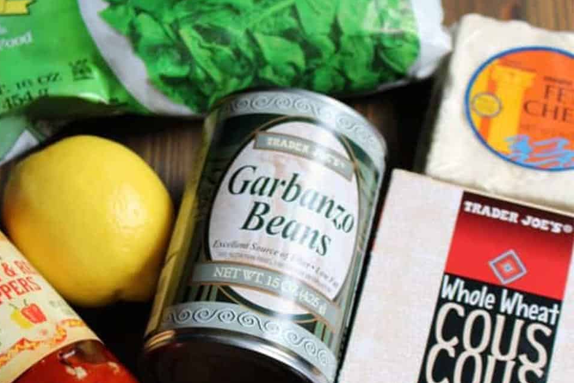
(1) If I'm looking through this camera, how far away is the surface at x=524, y=75, in metres? Round it.
Solution: Approx. 0.68 m.
(2) Find the distance between the yellow lemon at pixel x=90, y=218 and the camera. In metres, please. Round it.
Solution: Approx. 0.65 m.
(3) Quick one: depth of the surface at x=215, y=136, in metres? Round it.
Solution: Approx. 0.66 m.
